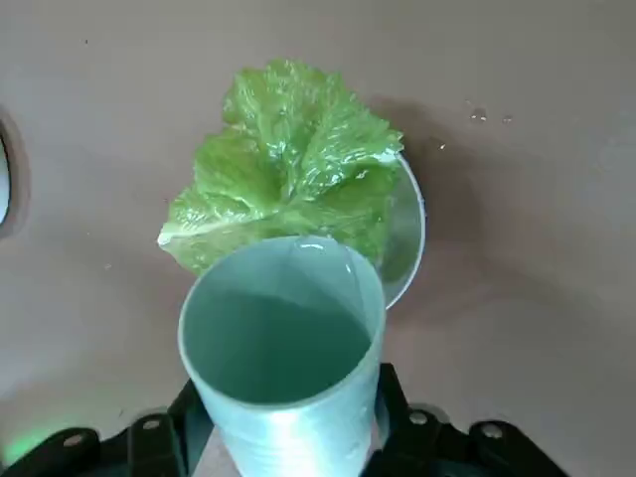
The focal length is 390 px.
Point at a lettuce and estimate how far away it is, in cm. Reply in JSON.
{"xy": [301, 161], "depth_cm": 20.9}
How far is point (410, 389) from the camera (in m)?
0.255
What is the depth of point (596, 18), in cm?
18.1
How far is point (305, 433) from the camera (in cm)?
10.8
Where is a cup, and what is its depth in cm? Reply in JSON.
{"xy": [281, 323], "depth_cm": 16.6}
